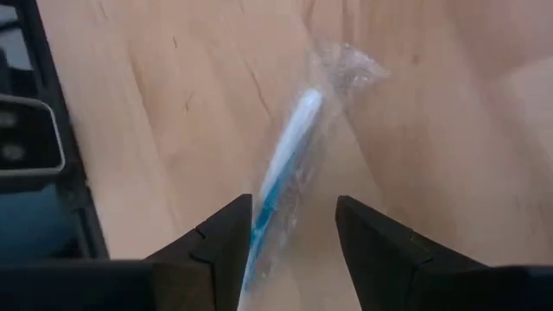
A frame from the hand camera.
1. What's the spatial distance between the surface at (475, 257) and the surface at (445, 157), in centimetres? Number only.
3.5
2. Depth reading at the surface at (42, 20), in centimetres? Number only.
17.7
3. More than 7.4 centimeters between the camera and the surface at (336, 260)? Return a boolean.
true
